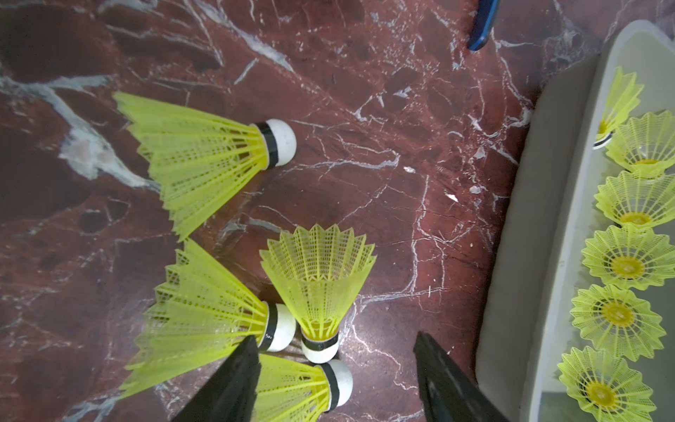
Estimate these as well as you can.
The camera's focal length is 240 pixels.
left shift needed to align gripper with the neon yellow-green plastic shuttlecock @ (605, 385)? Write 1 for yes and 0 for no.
0
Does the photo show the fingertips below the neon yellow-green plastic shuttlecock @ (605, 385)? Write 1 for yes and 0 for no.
0.
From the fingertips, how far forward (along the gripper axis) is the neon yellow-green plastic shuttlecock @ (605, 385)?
The neon yellow-green plastic shuttlecock @ (605, 385): 9.0cm.
